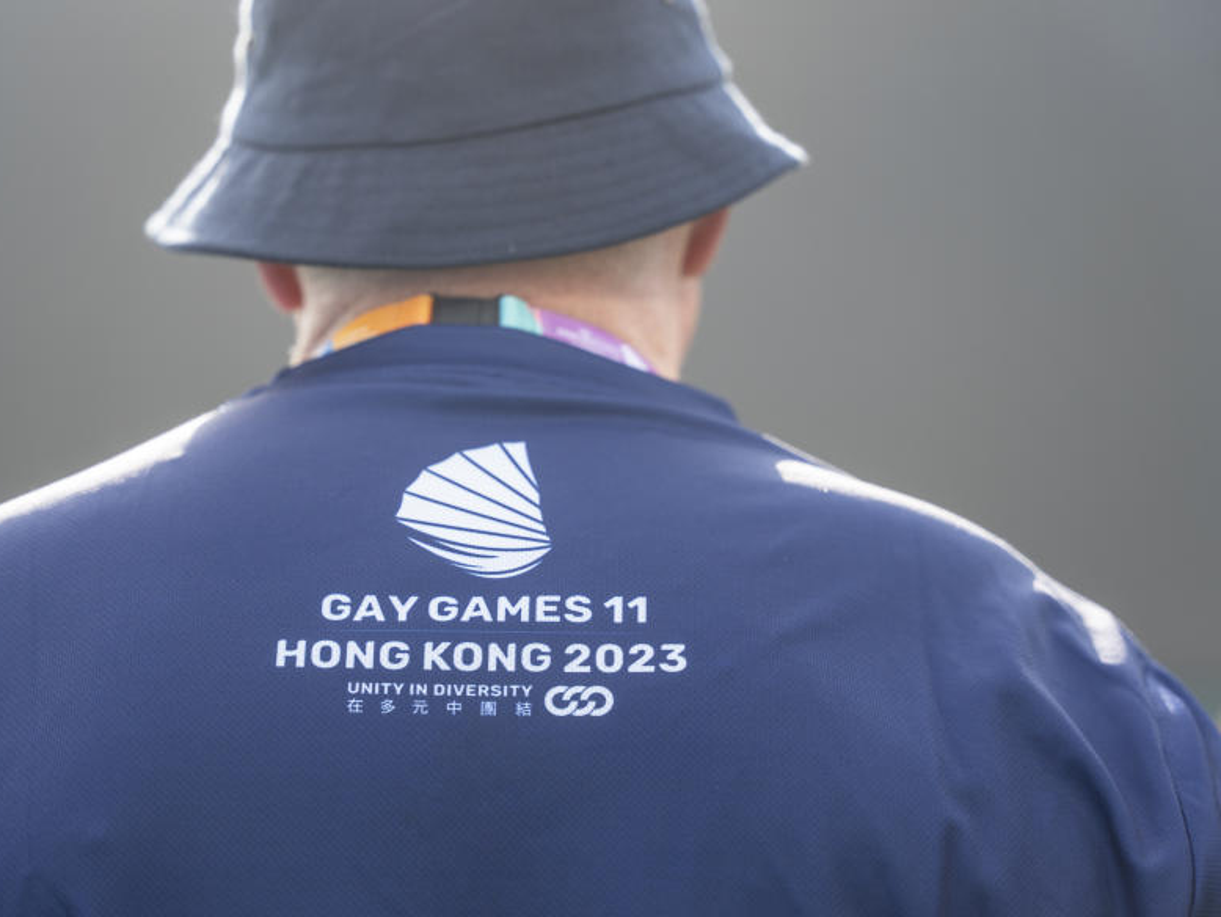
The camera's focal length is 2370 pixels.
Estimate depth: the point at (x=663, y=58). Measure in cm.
Relative to the camera, the point at (x=663, y=58) sits at a depth of 107.8 cm.
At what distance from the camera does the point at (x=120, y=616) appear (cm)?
The camera depth at the point at (x=120, y=616) is 92.2 cm.
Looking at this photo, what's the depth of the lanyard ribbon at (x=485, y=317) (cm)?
In camera coordinates, the lanyard ribbon at (x=485, y=317) has a depth of 102.8 cm.
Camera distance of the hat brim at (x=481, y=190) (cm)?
Along the camera's viewing axis, the hat brim at (x=481, y=190) is 103.5 cm out.
